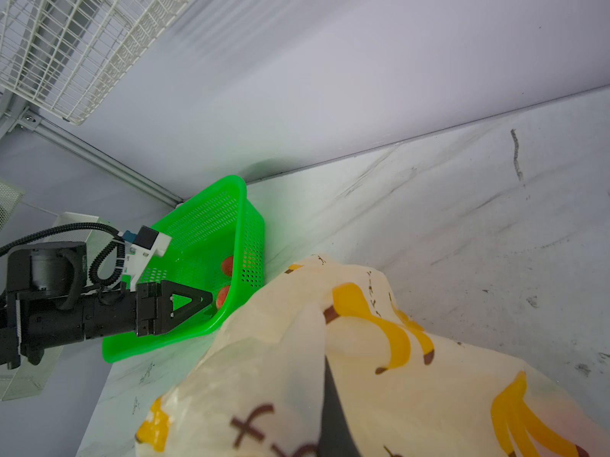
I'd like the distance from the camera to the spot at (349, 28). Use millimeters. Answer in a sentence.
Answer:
It's roughly 294 mm from the lens.
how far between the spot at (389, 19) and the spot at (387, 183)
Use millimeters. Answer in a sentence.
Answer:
I'd say 192 mm.
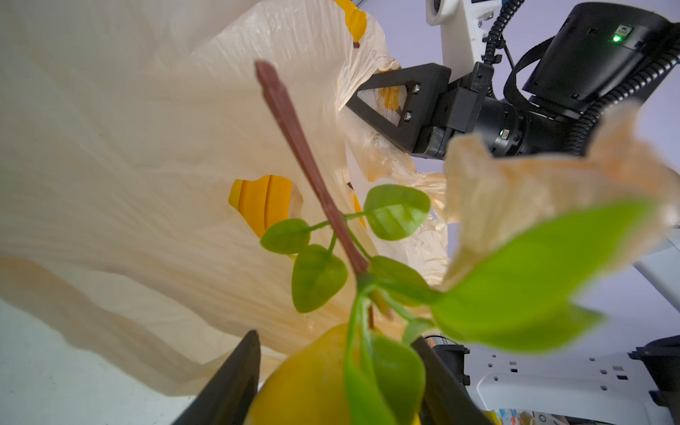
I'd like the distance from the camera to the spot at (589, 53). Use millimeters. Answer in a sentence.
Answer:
It's roughly 169 mm from the lens.
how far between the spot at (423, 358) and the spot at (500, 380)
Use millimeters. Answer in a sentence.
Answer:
I'd say 379 mm.
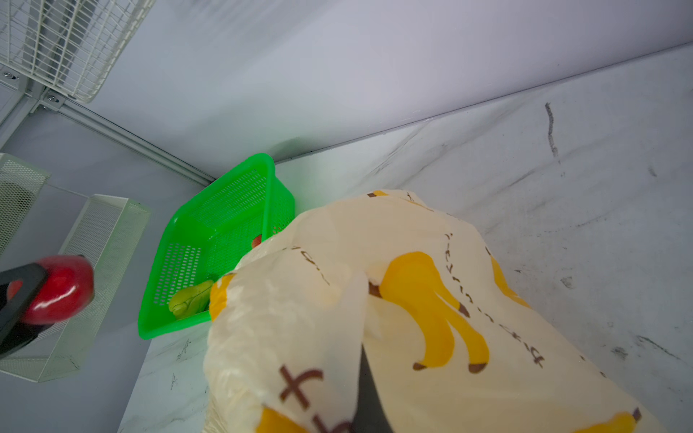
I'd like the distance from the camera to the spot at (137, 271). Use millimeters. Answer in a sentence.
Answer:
It's roughly 644 mm from the lens.
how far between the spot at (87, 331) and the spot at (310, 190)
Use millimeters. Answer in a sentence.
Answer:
I'd say 504 mm.
